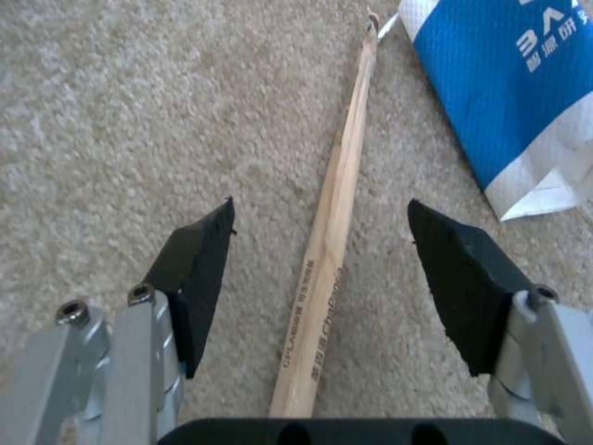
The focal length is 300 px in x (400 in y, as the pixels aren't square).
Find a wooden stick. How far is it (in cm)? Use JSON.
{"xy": [314, 305], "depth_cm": 12.6}
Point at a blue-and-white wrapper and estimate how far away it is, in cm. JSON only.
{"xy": [507, 63], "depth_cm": 15.6}
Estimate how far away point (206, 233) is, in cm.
10.0
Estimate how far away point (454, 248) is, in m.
0.098
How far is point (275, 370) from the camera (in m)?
0.125
